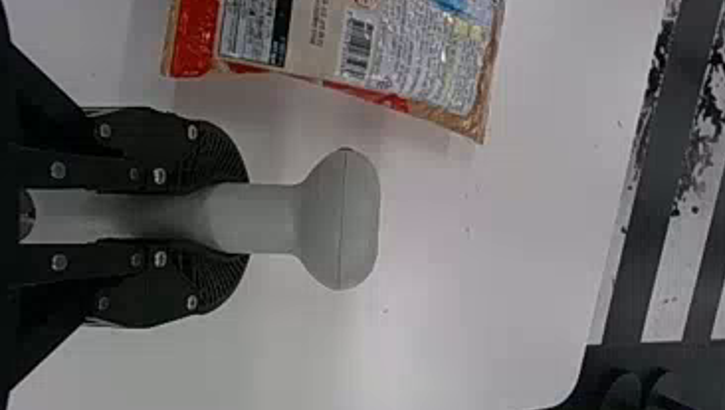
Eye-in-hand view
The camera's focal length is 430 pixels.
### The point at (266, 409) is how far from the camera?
approximately 0.304m

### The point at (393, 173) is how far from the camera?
approximately 0.328m

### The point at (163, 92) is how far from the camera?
approximately 0.250m

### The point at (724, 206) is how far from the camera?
approximately 2.177m

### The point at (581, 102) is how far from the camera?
approximately 0.418m

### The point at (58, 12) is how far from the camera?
approximately 0.225m

